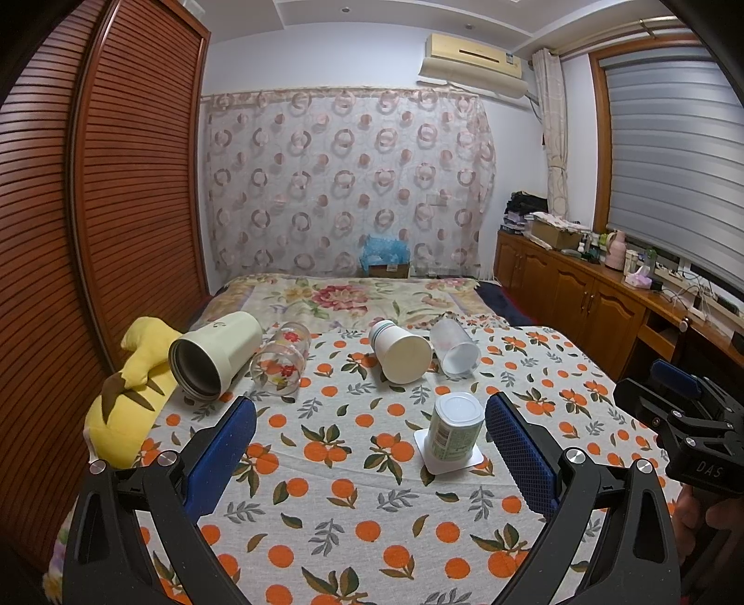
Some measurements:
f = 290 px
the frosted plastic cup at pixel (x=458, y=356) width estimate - 5.3 cm
